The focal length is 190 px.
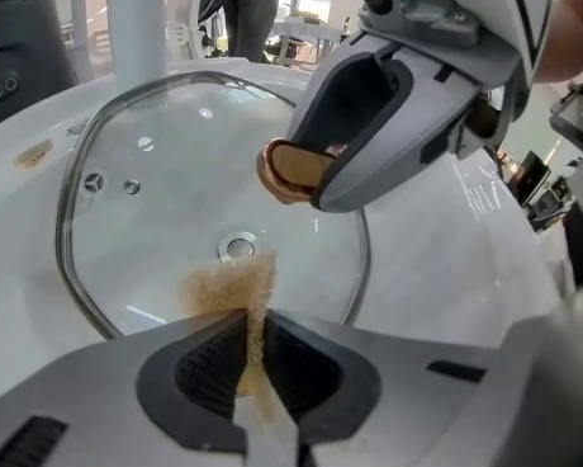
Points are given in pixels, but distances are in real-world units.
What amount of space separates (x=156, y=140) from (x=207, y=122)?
71 millimetres

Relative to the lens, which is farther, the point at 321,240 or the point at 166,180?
the point at 321,240

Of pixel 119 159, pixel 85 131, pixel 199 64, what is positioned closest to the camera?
pixel 85 131

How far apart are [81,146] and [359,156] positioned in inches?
7.17

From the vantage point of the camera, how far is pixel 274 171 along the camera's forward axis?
3.81 inches

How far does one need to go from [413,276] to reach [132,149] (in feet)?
1.014

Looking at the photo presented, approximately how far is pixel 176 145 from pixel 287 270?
197 mm

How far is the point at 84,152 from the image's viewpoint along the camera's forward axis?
77 mm

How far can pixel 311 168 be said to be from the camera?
4.47 inches

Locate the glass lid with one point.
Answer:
(166, 203)

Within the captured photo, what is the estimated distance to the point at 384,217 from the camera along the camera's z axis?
257 mm

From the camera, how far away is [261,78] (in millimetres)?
264

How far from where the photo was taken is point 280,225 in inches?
10.27

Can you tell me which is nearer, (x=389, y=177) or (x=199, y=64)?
(x=389, y=177)

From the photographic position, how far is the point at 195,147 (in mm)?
188

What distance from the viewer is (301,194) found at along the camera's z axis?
104 millimetres

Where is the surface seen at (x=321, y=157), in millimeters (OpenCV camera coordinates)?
(21, -50, 123)

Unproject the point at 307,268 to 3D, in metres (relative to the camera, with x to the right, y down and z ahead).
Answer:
(0.020, 0.044, 0.243)
